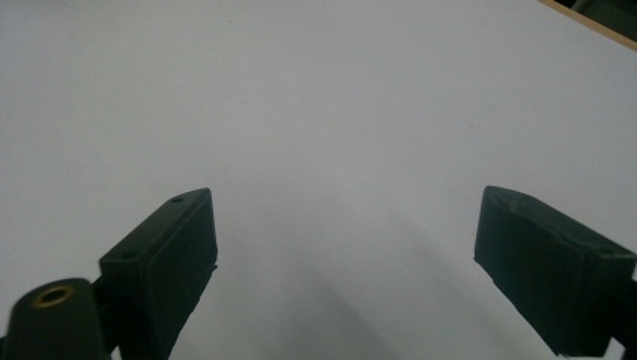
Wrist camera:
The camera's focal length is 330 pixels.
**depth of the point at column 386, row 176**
Maybe 7.1 in.

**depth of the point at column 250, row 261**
Maybe 5.5 in.

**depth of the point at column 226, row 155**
Maybe 6.7 in.

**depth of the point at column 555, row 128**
Maybe 9.2 in.

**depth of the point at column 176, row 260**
Maybe 2.8 in.

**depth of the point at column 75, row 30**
Maybe 8.1 in.

